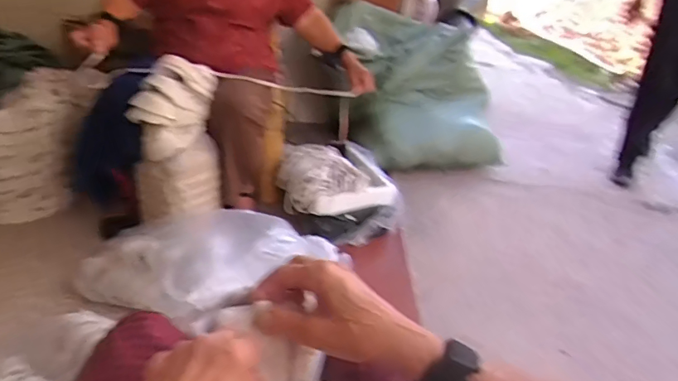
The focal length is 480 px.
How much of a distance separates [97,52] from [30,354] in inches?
26.97

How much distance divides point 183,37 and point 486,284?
109.6cm

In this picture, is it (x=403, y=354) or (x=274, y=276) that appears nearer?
(x=403, y=354)

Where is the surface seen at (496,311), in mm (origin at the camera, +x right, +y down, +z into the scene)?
(412, 319, 1249)

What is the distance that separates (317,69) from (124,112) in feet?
2.67

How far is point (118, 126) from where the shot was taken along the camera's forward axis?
3.692 feet

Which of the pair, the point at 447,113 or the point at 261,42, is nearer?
the point at 261,42

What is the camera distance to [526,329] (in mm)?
1225

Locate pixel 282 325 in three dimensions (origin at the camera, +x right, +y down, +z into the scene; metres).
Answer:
(-0.046, 0.110, 0.388)

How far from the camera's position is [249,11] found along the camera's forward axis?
132.1 cm

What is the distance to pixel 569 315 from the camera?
4.176 ft

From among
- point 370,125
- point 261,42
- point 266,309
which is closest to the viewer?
point 266,309

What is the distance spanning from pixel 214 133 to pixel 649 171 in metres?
2.31

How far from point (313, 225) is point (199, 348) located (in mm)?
1020

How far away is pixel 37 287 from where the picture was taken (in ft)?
3.65

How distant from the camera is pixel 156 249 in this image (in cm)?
105.4

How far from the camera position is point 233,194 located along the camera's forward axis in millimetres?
1293

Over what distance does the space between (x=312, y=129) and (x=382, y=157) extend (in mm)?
277

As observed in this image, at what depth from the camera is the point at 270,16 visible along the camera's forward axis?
1.38m

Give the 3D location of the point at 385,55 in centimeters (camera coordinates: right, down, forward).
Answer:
(15.8, -45.4, 160.4)

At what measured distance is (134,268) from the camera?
102.8cm

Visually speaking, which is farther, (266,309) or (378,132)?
(378,132)

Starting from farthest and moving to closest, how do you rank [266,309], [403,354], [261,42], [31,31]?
[31,31] > [261,42] > [266,309] > [403,354]
